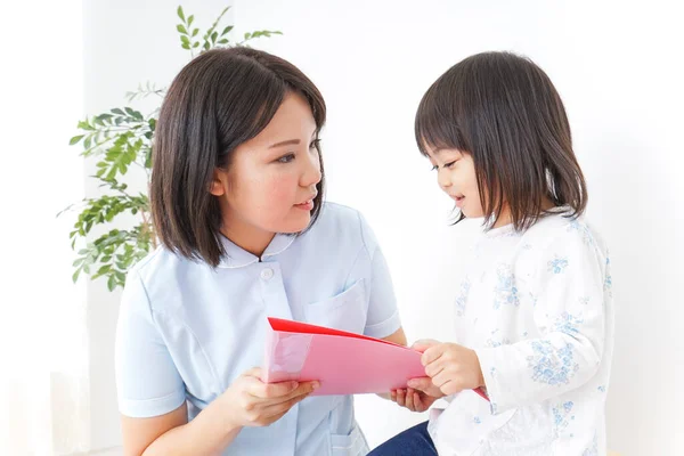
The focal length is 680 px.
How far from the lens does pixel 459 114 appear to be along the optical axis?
3.86 ft

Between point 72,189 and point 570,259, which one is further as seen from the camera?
point 72,189

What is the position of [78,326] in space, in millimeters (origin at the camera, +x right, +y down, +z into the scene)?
(-961, 359, 2461)

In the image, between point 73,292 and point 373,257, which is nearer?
point 373,257

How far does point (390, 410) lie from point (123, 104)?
5.00ft

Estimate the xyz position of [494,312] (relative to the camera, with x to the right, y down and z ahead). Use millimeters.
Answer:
(257, 143, 1141)

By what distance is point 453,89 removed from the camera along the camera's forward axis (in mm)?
1193

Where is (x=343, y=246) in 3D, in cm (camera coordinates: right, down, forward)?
(0, 3, 125)

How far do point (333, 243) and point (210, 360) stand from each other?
30 centimetres

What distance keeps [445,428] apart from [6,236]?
5.84 ft

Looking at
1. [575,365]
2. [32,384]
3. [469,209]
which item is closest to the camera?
[575,365]

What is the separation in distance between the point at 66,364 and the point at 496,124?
6.40 ft

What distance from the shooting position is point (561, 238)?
1.08 meters

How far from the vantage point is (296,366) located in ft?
3.01

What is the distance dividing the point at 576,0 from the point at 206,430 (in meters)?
1.06

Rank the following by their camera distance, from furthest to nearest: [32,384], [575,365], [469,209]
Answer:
[32,384], [469,209], [575,365]

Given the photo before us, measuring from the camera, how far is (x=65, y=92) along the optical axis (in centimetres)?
240

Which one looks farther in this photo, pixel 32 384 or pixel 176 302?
pixel 32 384

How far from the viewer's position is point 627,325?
4.26 ft

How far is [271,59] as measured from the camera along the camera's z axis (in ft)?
3.51

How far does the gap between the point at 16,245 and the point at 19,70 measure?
0.61 metres

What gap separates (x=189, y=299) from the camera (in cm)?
113

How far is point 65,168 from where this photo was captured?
2.42 meters
